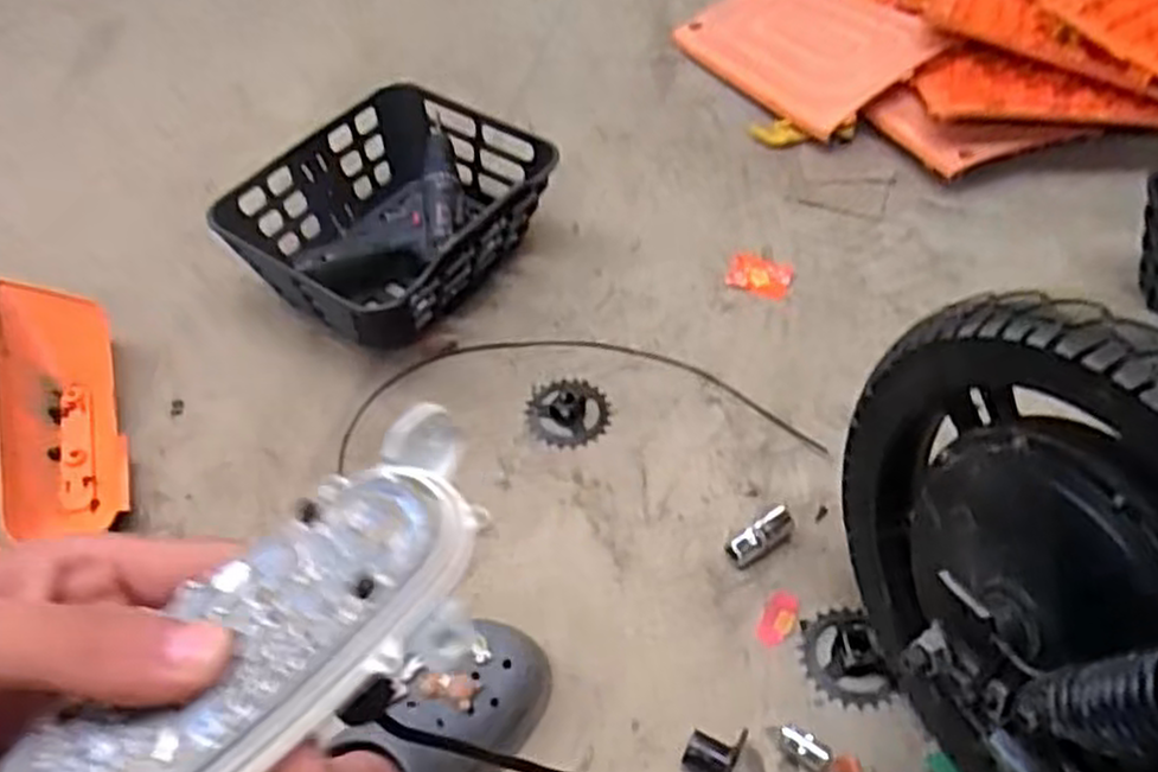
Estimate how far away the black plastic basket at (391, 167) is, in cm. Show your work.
Edges: (293, 307), (489, 115)
Real size ≈ 31.1 cm
Apparent size = sqrt((489 - 293)^2 + (307 - 115)^2) = 274 px
Focal length ≈ 900 px
Distance from the camera = focal length * real size / apparent size = 900 * 31.1 / 274 = 102.2 cm
